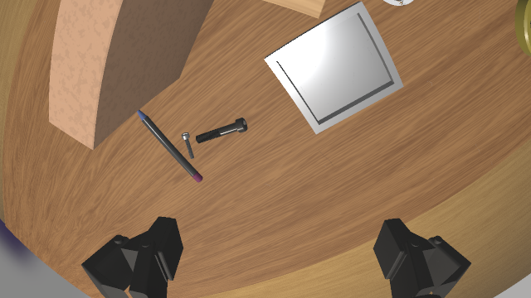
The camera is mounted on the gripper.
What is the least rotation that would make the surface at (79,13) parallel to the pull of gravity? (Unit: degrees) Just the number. 90
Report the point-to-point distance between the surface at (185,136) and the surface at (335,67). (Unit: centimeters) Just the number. 18.0
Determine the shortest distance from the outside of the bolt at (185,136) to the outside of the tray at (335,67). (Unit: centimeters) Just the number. 12.4
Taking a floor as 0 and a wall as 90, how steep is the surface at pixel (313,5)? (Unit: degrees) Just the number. 0
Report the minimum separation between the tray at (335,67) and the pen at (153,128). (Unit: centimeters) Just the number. 15.3
